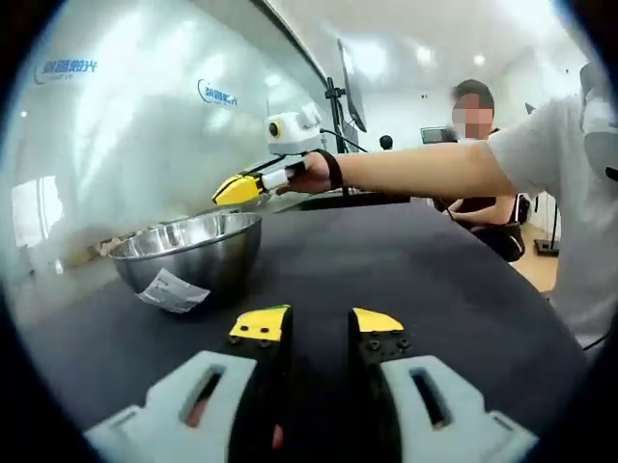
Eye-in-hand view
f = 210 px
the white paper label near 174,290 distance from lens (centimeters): 13.5
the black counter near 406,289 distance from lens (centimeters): 19.7
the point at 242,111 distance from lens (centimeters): 82.2
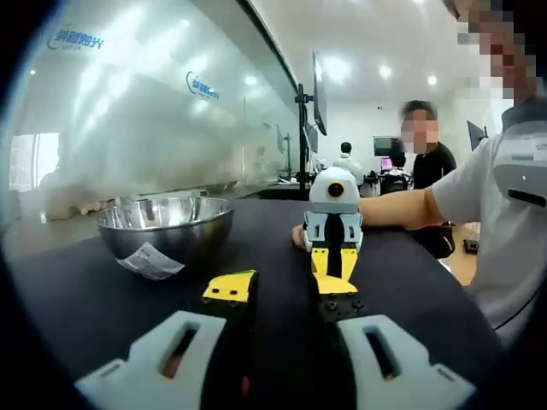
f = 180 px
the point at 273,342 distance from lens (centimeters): 11.1
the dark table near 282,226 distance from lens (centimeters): 44.4
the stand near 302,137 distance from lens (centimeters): 109.2
